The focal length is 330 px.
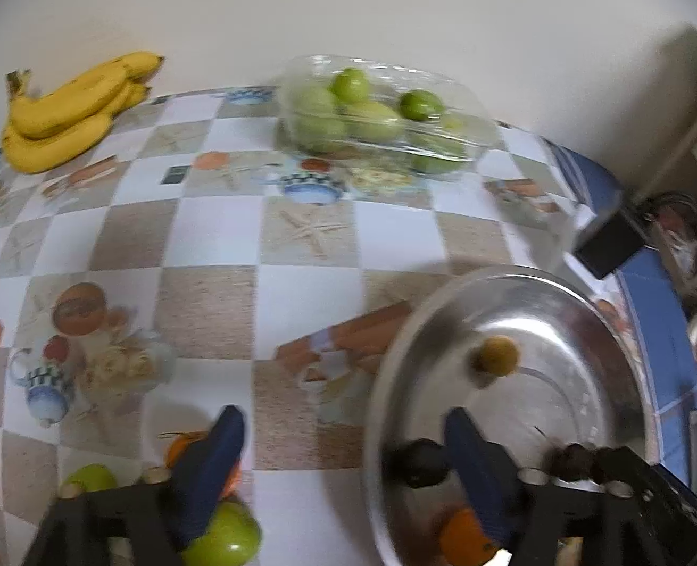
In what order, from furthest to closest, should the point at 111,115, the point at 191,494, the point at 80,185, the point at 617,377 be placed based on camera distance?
1. the point at 111,115
2. the point at 80,185
3. the point at 617,377
4. the point at 191,494

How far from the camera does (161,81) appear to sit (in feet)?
0.96

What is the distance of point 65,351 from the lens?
0.494ft

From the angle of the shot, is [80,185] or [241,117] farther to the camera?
[241,117]

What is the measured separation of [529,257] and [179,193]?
0.29 meters

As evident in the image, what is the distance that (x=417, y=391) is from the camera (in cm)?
17.3

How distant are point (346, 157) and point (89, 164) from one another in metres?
0.26

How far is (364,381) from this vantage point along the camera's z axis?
0.583ft

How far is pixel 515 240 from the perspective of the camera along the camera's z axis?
25.9 centimetres

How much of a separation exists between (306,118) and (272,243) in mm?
106

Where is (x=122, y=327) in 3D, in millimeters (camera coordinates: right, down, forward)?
(-141, 24, 167)

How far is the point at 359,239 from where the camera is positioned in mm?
226

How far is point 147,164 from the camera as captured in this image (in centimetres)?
23.8

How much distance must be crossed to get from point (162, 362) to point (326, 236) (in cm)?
13.3

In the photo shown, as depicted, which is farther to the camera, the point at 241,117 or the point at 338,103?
the point at 241,117

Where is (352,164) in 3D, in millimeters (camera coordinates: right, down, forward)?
(4, -102, 267)

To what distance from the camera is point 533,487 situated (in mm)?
64
